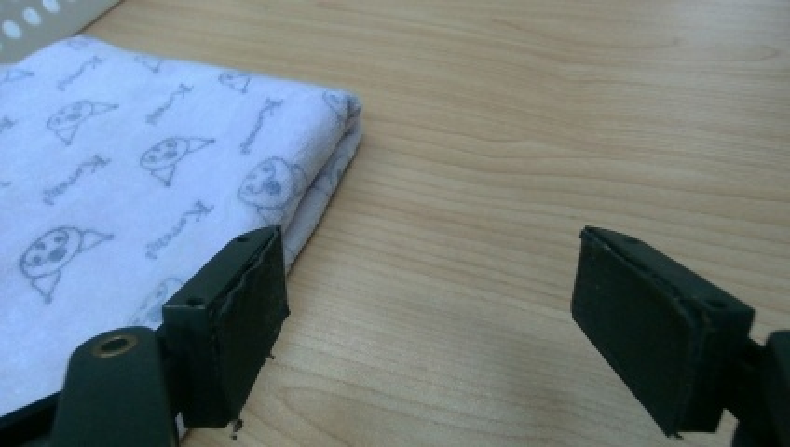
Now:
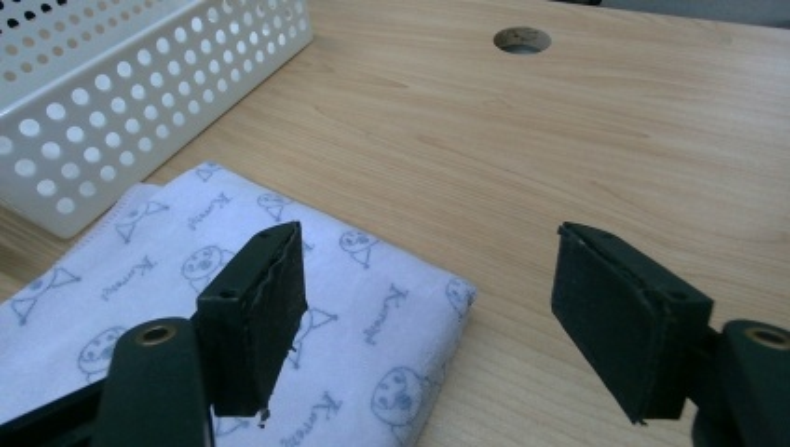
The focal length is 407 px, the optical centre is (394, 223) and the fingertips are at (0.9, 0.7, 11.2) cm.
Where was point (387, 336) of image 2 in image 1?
[261, 140]
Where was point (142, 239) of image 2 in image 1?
[3, 102]
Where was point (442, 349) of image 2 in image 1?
[316, 142]
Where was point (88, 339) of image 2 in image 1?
out of view
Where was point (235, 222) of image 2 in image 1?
[109, 79]
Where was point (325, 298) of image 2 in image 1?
[202, 127]
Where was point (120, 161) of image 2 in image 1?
out of view
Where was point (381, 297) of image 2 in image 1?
[256, 111]
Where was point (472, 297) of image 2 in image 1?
[354, 104]
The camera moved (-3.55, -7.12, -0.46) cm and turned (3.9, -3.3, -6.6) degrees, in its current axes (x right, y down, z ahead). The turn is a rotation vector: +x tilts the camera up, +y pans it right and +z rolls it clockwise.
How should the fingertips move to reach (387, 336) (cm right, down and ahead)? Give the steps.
Match in image 1: (261, 140)
Lens distortion: small
With the camera's turn undone = (261, 140) rotated by (-3.9, 3.3, 6.6) degrees = (296, 157)
Parallax in y = 157 - 336 = -179 px
Pixels from centre = 157 - 223 = -66 px
Depth = (focal length · move down - pixels from centre · move ahead) / parallax = (407 · (-7.12) - (-66) · (-0.46)) / (-179) = (-2897.84 - 30.36) / (-179) = -2928.2 / (-179) = 16.4 cm
Right of the camera = (x - centre x) · depth / focal length = (387 - 394) · 16.4 / 407 = -0.3 cm
Down from the camera = (y - centre y) · depth / focal length = (336 - 223) · 16.4 / 407 = 4.6 cm
From the fingertips = (right, down, depth) - fingertips = (-0.3, 4.6, 16.4) - (0.9, 0.7, 11.2) = (-1.2, 3.9, 5.2) cm
Between the fingers? no
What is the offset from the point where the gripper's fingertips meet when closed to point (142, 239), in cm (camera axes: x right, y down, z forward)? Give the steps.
Match in image 1: (3, 102)
Lens distortion: small
With the camera's turn undone = (3, 102) rotated by (-3.9, 3.3, 6.6) degrees = (66, 97)
Parallax in y = 97 - 239 = -142 px
Pixels from centre = 97 - 223 = -126 px
Depth = (focal length · move down - pixels from centre · move ahead) / parallax = (407 · (-7.12) - (-126) · (-0.46)) / (-142) = (-2897.84 - 57.96) / (-142) = -2955.8 / (-142) = 20.8 cm
Right of the camera = (x - centre x) · depth / focal length = (142 - 394) · 20.8 / 407 = -12.9 cm
Down from the camera = (y - centre y) · depth / focal length = (239 - 223) · 20.8 / 407 = 0.8 cm
From the fingertips = (right, down, depth) - fingertips = (-12.9, 0.8, 20.8) - (0.9, 0.7, 11.2) = (-13.8, 0.1, 9.6) cm
Between the fingers? no
